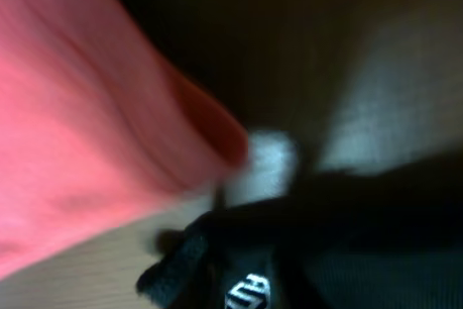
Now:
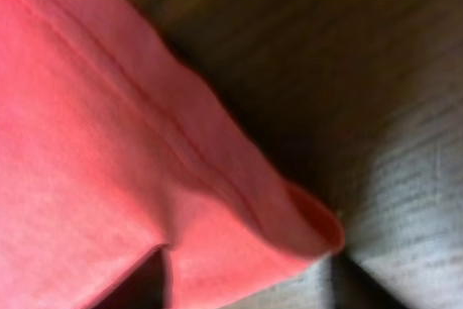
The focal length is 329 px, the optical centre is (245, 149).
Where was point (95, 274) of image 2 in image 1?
out of view
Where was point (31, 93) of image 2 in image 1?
out of view
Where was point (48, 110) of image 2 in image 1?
out of view
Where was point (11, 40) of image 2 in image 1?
out of view
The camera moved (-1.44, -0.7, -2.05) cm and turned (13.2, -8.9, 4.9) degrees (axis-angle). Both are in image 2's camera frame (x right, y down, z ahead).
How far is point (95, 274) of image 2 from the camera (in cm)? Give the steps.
Match in image 1: out of view, so can't triangulate
Estimated depth ≈ 11.9 cm
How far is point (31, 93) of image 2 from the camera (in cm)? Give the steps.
Match in image 1: out of view, so can't triangulate
Estimated depth ≈ 8.8 cm
